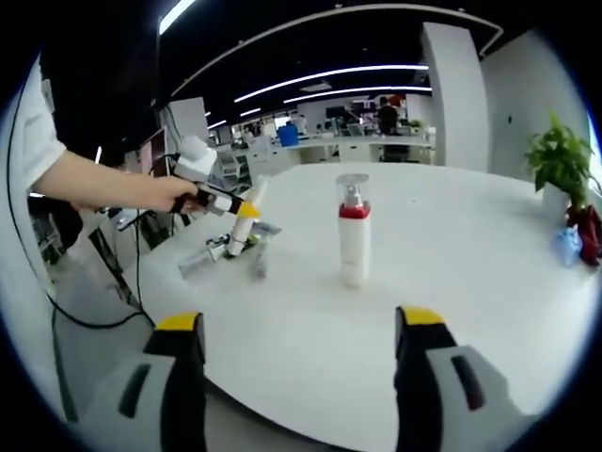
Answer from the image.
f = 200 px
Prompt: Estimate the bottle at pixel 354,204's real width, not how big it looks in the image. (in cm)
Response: roughly 4.1 centimeters

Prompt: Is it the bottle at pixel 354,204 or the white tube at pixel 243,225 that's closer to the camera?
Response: the bottle

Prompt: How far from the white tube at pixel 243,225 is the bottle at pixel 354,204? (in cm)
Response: roughly 23.8 centimeters

